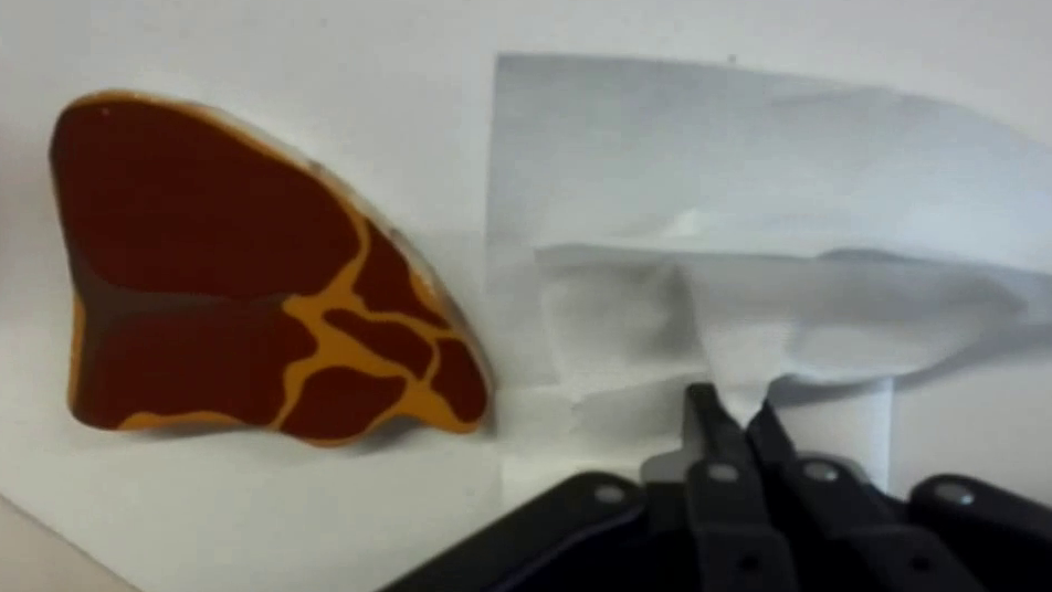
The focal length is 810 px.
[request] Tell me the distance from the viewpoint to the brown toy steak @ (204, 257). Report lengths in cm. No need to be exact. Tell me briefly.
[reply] Its depth is about 15cm.
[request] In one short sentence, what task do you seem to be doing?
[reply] I seem to be folding or unfolding white paper, perhaps to wrap or unwrap something.
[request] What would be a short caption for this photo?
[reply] Robot gripper handling white paper
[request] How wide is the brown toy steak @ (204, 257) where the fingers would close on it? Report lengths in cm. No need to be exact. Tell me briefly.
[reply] Roughly 7cm.
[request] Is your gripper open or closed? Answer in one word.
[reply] Closed
